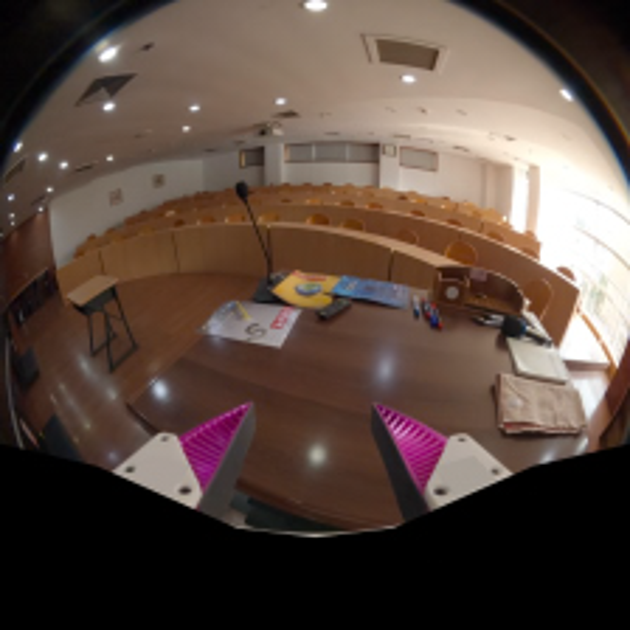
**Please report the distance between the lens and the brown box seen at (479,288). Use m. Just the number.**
0.83

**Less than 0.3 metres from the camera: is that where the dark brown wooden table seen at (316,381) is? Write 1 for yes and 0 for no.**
0

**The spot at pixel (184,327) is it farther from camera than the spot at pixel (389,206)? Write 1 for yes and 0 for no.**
0

